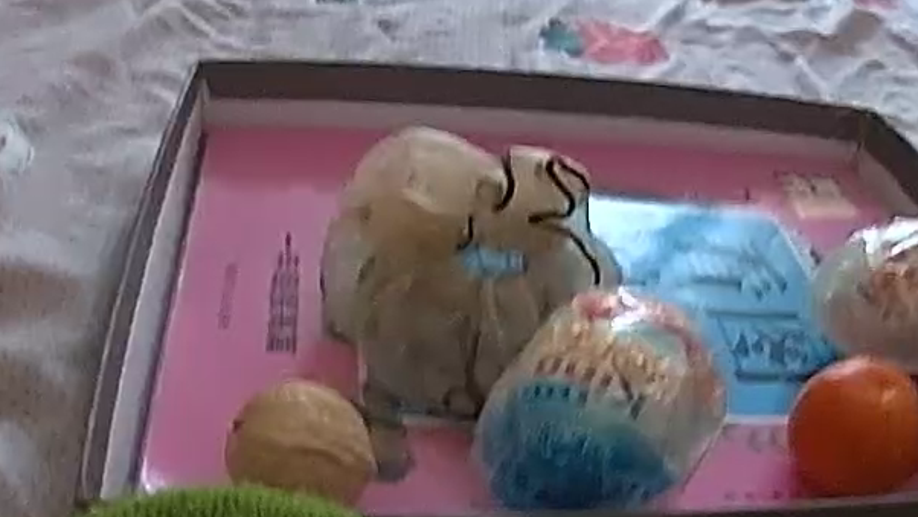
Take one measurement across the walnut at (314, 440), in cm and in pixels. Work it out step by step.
True size ≈ 3.4 cm
Opposite edges: (233, 423), (376, 454)
Size in the image = sqrt((376 - 233)^2 + (454 - 423)^2) = 146 px
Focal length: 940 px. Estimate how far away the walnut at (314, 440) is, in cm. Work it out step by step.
Depth = focal length * true size / size in the image = 940 * 3.4 / 146 = 21.9 cm
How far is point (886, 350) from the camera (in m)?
0.255
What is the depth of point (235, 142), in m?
0.362
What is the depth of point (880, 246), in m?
0.262
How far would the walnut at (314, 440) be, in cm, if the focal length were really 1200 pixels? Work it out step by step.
Depth = focal length * true size / size in the image = 1200 * 3.4 / 146 = 27.9 cm
